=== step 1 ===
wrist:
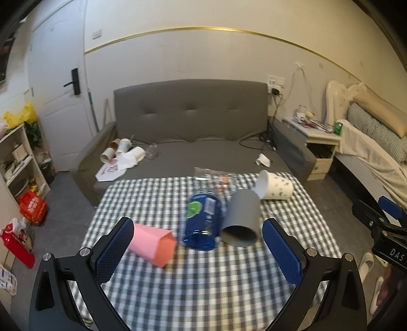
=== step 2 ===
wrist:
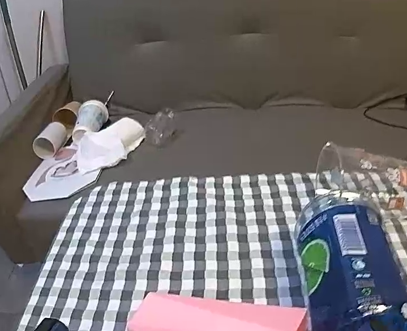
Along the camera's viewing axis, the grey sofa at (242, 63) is 102.1 cm out.
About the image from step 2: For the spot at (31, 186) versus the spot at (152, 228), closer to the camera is the spot at (152, 228).
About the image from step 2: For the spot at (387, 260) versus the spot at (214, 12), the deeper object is the spot at (214, 12).
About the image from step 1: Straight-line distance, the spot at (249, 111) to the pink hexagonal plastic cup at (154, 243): 109.6 cm.
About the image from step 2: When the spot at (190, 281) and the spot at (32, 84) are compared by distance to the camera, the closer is the spot at (190, 281).
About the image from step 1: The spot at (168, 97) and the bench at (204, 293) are 109.2 cm apart.
